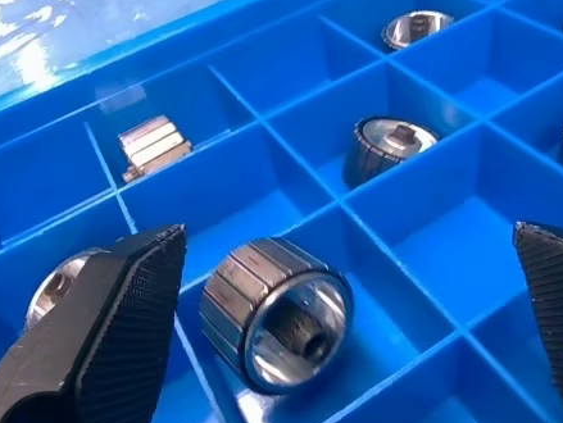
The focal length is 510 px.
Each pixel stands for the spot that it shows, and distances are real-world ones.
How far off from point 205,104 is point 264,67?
0.099 ft

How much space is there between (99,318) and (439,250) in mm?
132

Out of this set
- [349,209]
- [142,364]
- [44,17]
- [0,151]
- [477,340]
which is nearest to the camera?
[142,364]

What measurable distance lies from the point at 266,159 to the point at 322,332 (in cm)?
7.5

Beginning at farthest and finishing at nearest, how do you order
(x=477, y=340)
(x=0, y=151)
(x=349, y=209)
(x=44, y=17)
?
1. (x=44, y=17)
2. (x=0, y=151)
3. (x=349, y=209)
4. (x=477, y=340)

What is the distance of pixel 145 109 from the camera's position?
20.3cm

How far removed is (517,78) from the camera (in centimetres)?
20.4

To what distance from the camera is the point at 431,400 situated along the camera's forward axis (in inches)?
5.09

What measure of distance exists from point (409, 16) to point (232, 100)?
0.288 feet

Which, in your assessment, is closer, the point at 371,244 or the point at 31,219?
the point at 371,244

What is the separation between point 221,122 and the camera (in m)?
0.222

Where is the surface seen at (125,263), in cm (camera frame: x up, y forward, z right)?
(-0.8, 7.8, -2.4)

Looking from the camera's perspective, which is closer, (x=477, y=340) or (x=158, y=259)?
(x=158, y=259)

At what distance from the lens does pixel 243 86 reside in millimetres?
217

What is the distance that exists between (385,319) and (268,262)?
4.9cm

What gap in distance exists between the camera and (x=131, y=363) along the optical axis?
76 mm

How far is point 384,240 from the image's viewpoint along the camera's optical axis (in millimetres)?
172

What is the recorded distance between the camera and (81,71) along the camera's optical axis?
0.185 metres

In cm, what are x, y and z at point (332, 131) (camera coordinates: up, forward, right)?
(3.2, 19.8, 2.0)

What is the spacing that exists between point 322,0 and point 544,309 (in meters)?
0.161

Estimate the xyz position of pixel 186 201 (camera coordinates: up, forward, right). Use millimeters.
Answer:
(4, 183, -34)

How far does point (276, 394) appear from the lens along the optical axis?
0.134m

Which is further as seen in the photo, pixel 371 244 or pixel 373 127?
pixel 373 127
